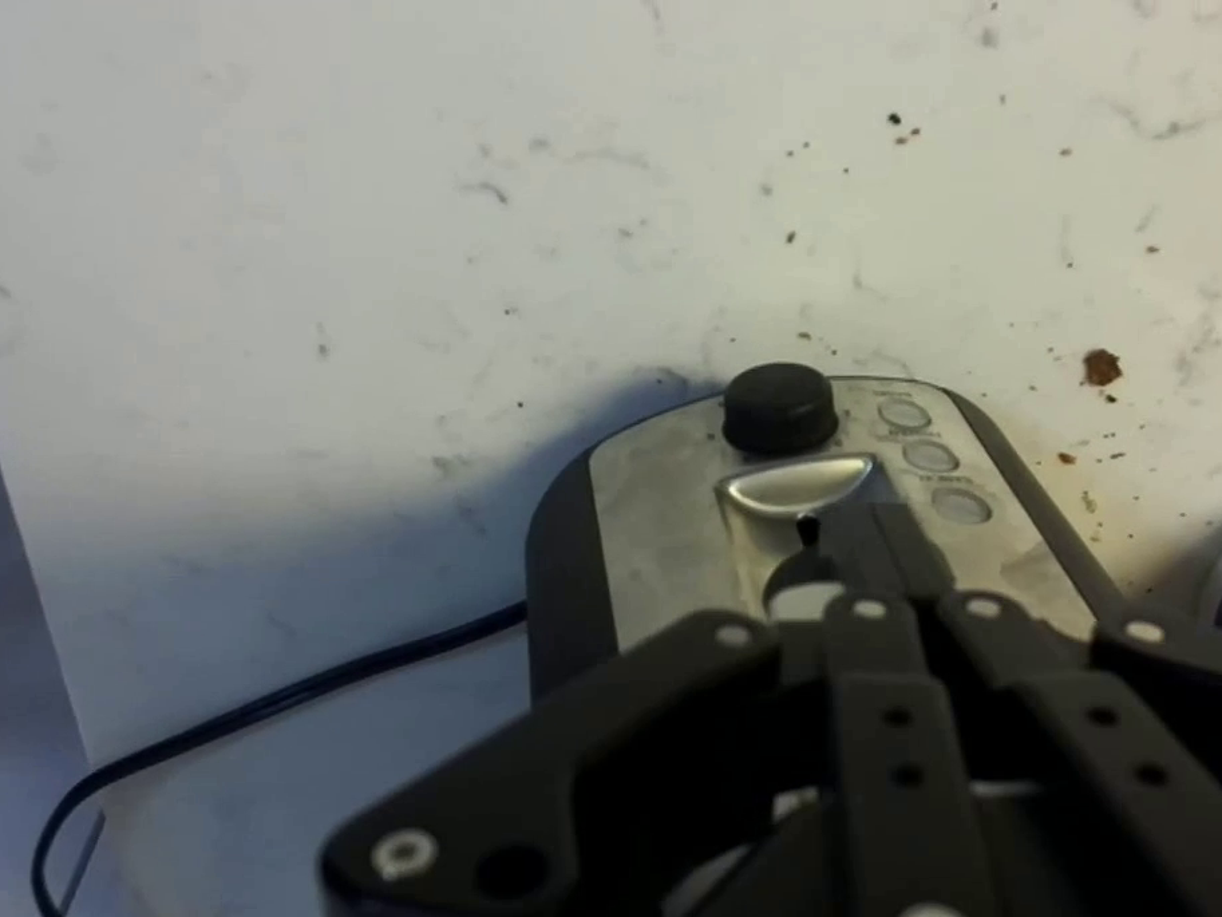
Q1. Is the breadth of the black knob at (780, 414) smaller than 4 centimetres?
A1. Yes

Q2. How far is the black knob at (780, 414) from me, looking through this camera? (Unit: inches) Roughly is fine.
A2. 9

